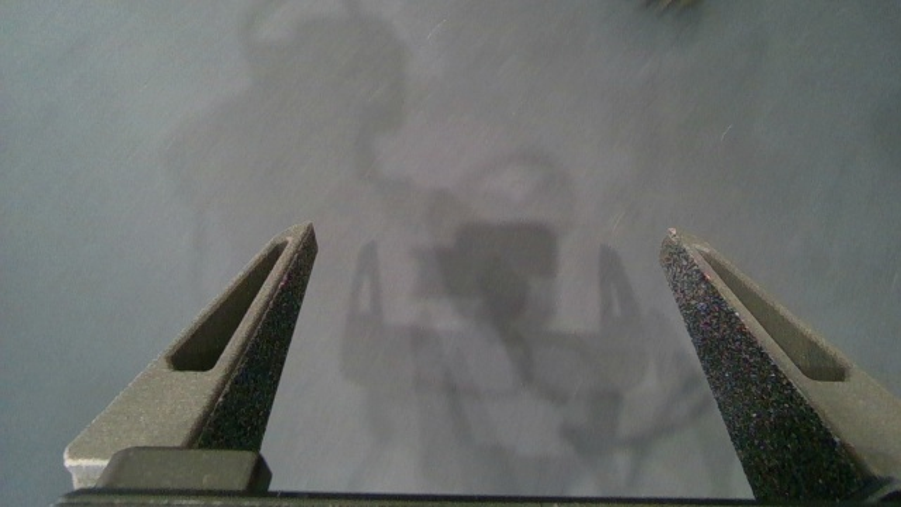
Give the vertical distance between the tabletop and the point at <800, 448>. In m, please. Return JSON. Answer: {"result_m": 0.122}
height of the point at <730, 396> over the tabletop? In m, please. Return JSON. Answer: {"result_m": 0.103}
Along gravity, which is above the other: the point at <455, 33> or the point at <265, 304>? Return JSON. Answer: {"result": "point at <265, 304>"}
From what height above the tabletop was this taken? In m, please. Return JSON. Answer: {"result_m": 0.196}
